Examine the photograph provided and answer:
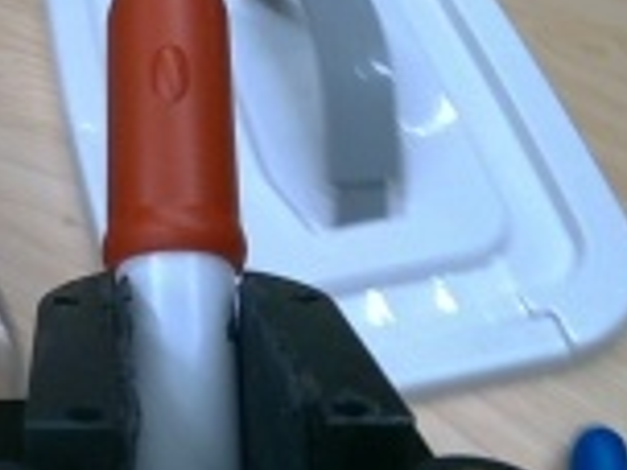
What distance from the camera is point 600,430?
272mm

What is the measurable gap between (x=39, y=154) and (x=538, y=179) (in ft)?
0.571

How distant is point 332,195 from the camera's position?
31.1 centimetres

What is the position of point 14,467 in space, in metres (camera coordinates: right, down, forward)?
(-0.024, 0.019, 0.068)

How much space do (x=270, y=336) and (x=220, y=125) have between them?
0.121ft

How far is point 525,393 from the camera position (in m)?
0.291

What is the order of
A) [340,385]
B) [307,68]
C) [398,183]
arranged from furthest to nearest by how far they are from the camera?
[307,68] → [398,183] → [340,385]

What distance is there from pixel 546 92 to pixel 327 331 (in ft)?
0.908

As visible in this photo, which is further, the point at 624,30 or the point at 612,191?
the point at 624,30

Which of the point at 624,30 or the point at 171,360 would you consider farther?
the point at 624,30

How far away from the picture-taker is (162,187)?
0.347 ft

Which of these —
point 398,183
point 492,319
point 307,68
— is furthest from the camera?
point 307,68

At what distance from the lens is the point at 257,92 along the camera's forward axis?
1.104 feet

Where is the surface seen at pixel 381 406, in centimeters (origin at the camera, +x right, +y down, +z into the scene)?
(0.5, 1.4, 7.8)

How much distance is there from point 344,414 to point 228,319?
29mm

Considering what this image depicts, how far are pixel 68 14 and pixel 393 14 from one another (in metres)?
0.127

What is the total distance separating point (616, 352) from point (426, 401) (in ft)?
0.204

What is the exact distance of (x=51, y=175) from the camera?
31.6 cm

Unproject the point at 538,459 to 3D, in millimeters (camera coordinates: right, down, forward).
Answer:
(63, 66, 279)

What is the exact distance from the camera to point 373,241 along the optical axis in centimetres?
30.4

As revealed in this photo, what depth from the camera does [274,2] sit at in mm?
362

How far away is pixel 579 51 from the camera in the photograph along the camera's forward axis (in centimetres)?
37.8
